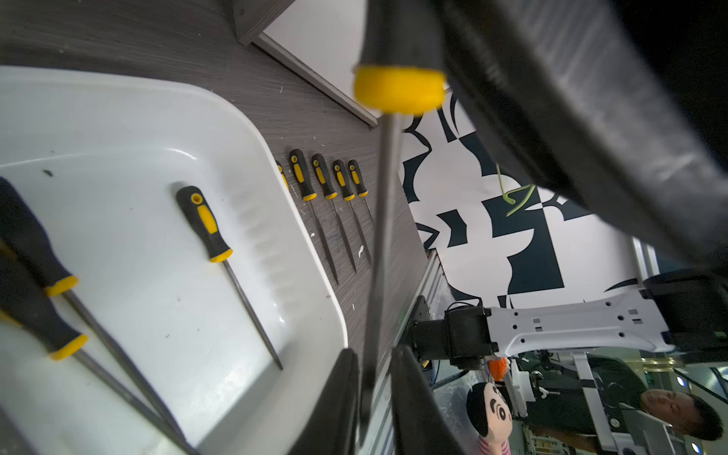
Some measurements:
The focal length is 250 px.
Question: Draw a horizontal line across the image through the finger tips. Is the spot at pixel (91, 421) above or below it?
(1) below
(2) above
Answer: (1) below

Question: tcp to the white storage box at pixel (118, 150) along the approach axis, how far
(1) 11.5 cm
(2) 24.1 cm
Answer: (1) 11.5 cm

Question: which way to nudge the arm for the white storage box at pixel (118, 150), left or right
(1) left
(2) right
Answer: (1) left

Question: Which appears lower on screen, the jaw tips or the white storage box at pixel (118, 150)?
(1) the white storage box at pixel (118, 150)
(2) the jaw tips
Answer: (2) the jaw tips

